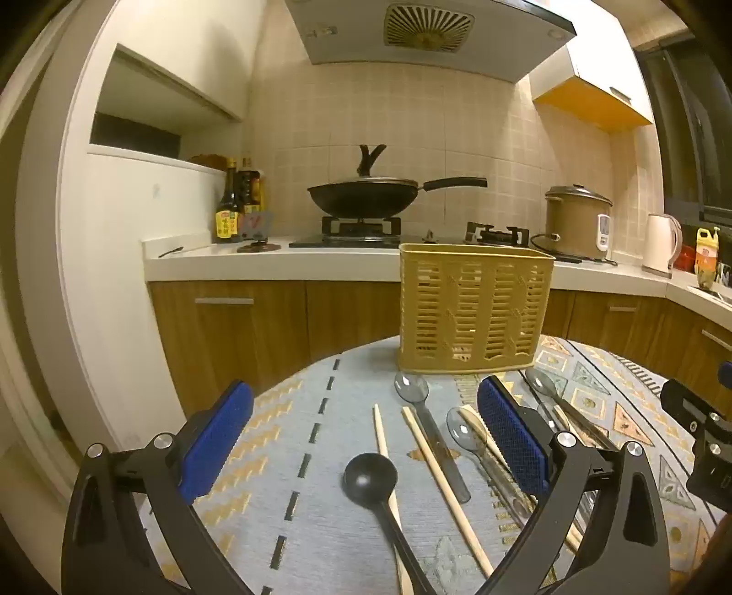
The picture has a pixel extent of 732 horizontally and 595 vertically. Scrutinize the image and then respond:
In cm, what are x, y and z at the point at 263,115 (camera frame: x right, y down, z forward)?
(-41.5, -76.1, 90.3)

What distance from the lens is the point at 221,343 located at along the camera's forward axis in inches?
21.75

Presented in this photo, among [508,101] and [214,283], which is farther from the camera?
[508,101]

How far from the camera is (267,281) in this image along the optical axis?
505 mm

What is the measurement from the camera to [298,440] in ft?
0.720

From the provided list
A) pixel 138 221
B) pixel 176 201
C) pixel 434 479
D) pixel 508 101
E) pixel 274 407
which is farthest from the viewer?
pixel 508 101

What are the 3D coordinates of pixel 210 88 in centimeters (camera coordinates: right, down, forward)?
(-49.7, -68.9, 59.8)

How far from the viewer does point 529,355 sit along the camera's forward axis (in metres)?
0.310

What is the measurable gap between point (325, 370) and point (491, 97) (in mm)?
1226

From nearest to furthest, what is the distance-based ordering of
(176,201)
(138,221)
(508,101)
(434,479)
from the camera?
(434,479)
(138,221)
(176,201)
(508,101)

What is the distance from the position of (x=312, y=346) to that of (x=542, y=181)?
1.138 metres

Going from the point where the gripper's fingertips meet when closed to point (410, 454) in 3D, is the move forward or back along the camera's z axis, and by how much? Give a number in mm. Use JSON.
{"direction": "forward", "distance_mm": 74}

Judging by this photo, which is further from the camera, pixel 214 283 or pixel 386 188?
pixel 386 188

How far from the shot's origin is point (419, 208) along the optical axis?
101.7cm

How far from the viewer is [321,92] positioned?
0.879 m

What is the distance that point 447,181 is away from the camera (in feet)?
2.171

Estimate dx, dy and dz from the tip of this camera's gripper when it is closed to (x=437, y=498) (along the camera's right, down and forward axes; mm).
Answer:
(51, 103, 29)

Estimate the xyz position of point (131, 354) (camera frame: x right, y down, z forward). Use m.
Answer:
(-0.506, 0.111, 0.445)

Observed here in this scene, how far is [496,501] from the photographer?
0.148 meters

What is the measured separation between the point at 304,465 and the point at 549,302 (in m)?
0.569

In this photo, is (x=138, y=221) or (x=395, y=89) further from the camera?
(x=395, y=89)

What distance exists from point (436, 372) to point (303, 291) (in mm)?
299

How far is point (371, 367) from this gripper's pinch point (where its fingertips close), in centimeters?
21.4

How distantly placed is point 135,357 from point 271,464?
50.8 cm

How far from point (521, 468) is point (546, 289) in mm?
281

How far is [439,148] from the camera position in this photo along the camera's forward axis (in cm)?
94.5

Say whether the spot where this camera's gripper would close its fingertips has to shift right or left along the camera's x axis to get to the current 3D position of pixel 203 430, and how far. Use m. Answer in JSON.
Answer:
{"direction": "left", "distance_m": 0.049}
